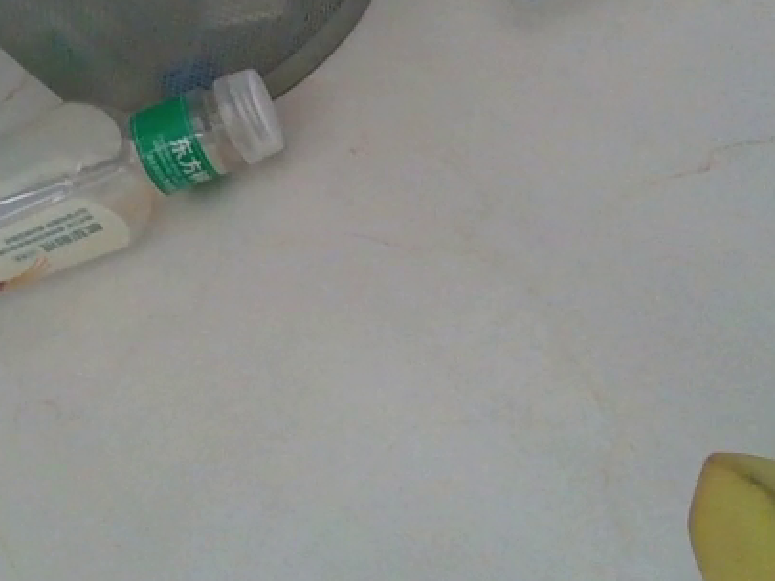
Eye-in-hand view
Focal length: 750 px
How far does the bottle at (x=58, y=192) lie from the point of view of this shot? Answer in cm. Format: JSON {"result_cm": 32.6}
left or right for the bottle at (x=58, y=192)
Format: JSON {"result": "left"}
